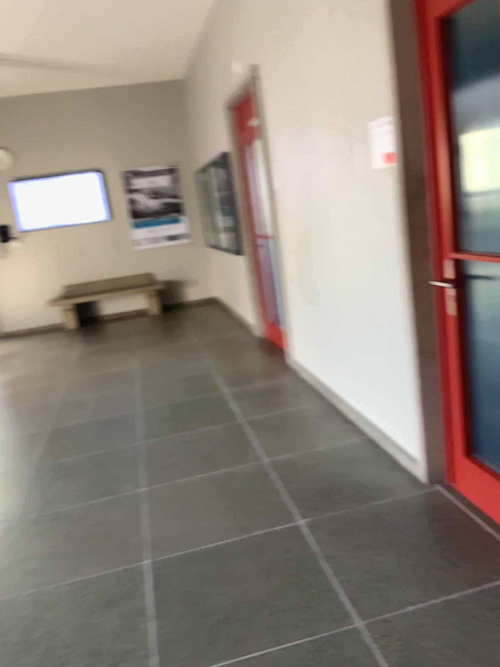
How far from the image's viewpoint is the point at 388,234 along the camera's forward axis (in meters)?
2.59

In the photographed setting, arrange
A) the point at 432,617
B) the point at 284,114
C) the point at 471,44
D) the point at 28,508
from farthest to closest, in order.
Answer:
the point at 284,114 > the point at 28,508 > the point at 471,44 > the point at 432,617

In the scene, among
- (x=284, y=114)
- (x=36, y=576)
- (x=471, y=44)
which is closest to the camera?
(x=471, y=44)

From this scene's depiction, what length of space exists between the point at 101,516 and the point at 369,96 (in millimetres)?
2386

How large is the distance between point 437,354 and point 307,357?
184 centimetres

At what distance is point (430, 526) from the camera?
2354 millimetres

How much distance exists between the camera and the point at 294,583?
2.12 meters

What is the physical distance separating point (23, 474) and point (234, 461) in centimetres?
133

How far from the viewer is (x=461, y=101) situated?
7.21ft

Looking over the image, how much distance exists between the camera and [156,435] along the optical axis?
3.74 m

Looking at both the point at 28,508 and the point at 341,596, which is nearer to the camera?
the point at 341,596

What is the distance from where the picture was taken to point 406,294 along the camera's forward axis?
2551 millimetres

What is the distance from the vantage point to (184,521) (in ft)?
8.69

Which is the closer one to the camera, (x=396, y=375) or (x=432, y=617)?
(x=432, y=617)

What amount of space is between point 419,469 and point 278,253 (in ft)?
7.80

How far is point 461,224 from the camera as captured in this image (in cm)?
223

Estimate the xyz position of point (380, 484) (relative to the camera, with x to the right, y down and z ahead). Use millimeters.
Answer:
(629, 745, 2734)

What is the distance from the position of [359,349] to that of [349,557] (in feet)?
4.36

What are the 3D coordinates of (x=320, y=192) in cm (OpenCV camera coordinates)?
(42, -84, 342)

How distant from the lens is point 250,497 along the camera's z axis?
2783 millimetres

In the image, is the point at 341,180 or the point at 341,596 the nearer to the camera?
the point at 341,596

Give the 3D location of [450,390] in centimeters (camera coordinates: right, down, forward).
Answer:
(89, 26, 249)

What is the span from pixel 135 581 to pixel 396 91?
2263 millimetres
